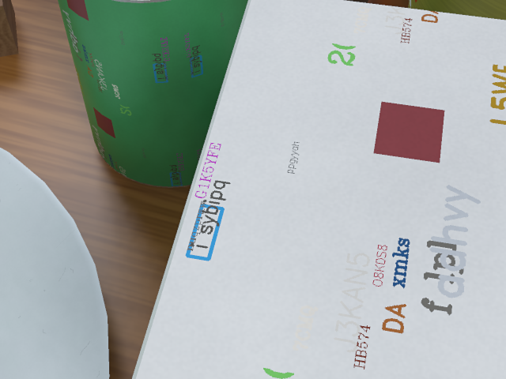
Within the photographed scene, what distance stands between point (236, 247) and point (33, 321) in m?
0.187

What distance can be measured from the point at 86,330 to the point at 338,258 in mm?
180

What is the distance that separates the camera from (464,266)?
14.4cm

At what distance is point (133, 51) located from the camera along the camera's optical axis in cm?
29.6

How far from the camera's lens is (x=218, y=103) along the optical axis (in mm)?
167

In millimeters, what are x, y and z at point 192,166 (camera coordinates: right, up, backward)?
(-25, 10, -349)

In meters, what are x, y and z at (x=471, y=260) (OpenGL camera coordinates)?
(0.037, -0.012, -0.144)

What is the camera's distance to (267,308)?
14.0cm

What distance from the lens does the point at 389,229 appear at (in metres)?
0.149

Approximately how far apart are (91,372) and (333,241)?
17.2 cm

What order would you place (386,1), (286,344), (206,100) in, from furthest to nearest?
(386,1) > (206,100) > (286,344)

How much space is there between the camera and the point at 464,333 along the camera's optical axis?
0.136 m

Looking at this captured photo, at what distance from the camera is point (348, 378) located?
13.2cm

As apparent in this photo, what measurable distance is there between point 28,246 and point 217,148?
0.190 metres

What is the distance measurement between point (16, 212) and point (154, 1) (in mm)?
112

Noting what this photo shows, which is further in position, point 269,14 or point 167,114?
point 167,114

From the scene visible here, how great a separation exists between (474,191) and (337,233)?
26 millimetres

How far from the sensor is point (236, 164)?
0.158 m

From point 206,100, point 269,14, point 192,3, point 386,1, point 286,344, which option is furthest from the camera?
point 386,1

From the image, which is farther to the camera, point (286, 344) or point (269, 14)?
point (269, 14)

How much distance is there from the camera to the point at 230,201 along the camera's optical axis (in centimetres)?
15.3

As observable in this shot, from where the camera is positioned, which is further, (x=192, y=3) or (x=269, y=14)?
(x=192, y=3)

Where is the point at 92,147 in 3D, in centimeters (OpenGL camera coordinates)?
(-7.1, 1.9, -37.8)
